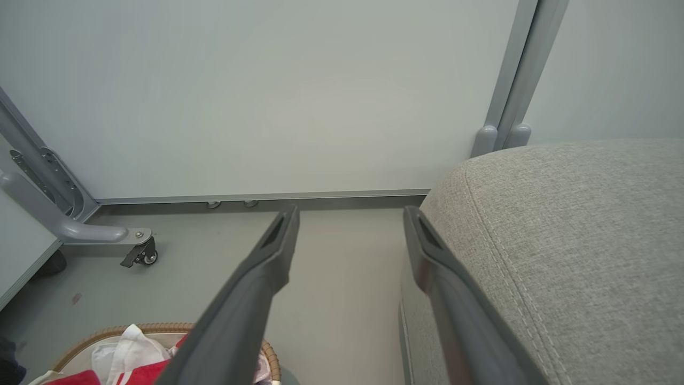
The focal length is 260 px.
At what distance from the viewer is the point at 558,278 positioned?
0.508 feet

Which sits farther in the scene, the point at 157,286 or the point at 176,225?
the point at 176,225

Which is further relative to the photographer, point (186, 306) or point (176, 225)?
point (176, 225)

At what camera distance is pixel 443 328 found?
2.79 inches

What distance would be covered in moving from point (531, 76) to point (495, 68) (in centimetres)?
7.2

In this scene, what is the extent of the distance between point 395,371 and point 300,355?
6.12 inches

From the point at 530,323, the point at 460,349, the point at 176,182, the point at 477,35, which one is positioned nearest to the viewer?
the point at 460,349

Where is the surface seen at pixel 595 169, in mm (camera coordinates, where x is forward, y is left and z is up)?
(209, -211, 18)

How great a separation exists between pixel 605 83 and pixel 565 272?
0.512 m

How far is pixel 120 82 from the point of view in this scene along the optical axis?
464mm

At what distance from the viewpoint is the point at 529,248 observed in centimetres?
17.7

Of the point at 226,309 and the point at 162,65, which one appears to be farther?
the point at 162,65

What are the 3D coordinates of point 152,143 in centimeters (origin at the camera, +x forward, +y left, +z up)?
(54.7, 40.4, 10.4)

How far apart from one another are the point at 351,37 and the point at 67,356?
23.41 inches

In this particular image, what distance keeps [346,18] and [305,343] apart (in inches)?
21.08

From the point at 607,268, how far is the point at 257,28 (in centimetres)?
49.7

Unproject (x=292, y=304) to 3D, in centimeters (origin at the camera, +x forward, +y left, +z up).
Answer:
(50.0, 9.5, -21.7)

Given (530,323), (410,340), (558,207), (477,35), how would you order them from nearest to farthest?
(530,323)
(558,207)
(410,340)
(477,35)

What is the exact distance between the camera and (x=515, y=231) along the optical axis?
0.623ft

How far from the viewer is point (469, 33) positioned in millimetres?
411

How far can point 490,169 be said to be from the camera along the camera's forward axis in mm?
251

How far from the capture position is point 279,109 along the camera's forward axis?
0.497m

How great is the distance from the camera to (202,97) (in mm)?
483
